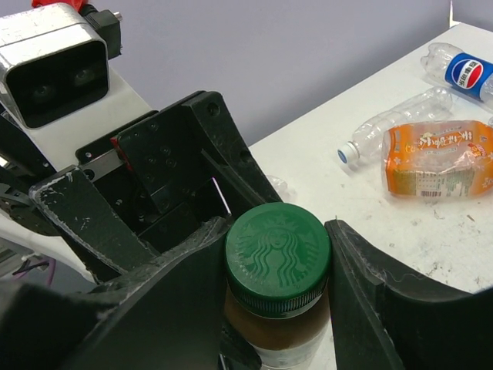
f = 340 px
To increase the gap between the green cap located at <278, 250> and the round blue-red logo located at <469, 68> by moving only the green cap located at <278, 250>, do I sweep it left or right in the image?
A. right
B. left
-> B.
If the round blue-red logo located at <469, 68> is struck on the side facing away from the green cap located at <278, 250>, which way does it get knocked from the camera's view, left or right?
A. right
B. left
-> B.
